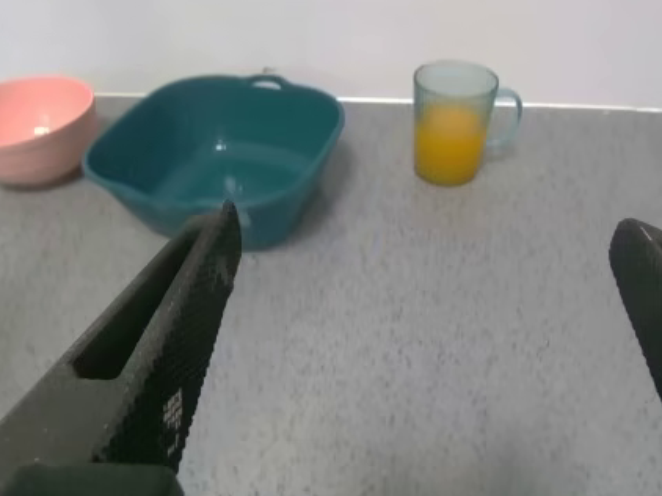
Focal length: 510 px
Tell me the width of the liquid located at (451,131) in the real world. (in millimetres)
roughly 69 mm

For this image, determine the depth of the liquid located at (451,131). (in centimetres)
50.3 cm, roughly.

